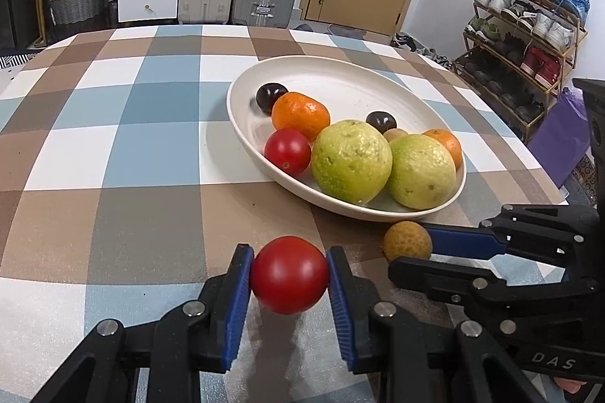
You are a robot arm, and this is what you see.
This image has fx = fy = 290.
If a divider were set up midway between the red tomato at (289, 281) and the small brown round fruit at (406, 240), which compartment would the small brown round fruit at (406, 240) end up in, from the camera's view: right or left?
Right
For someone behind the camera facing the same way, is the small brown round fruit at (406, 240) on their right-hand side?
Yes
